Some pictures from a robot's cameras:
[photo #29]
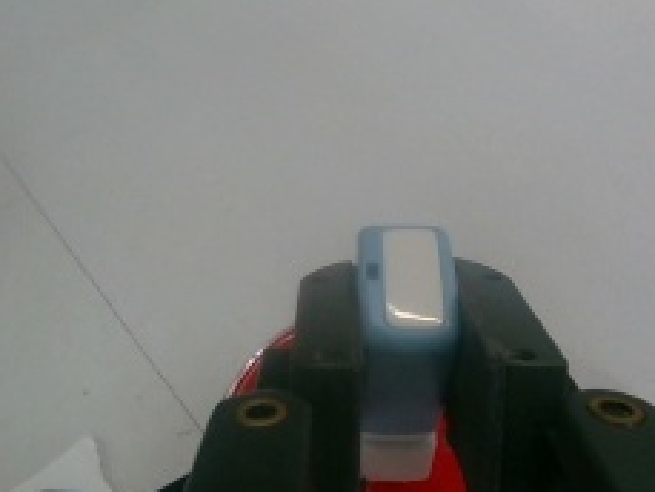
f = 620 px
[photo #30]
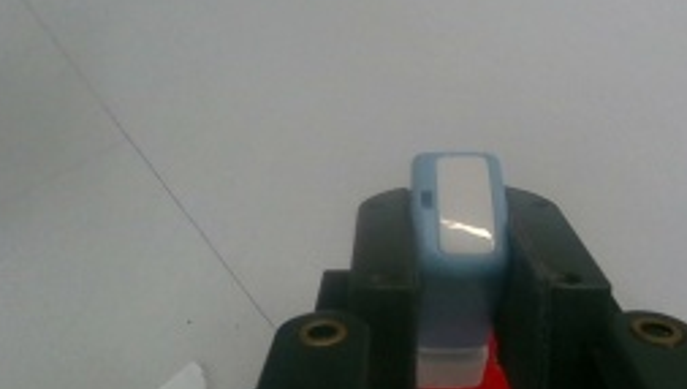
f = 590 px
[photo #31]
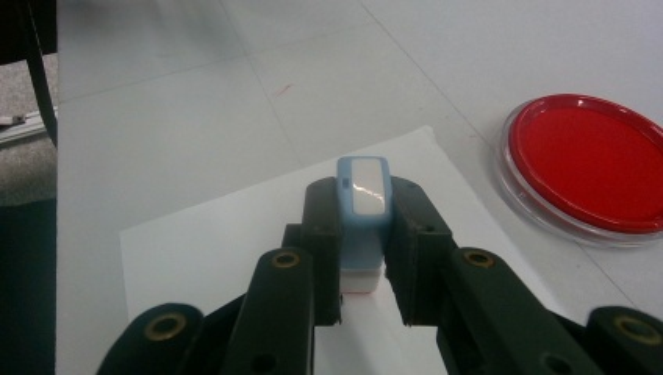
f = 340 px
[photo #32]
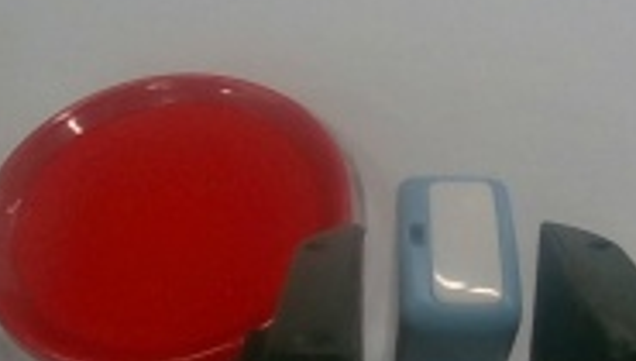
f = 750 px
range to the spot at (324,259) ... 3.7 inches
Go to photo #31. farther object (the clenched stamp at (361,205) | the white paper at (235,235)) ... The white paper
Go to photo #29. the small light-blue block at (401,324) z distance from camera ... 3.4 inches
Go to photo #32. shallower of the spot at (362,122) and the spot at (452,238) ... The spot at (452,238)
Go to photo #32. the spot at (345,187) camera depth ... 6.0 inches
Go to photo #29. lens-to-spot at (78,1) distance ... 11.7 inches
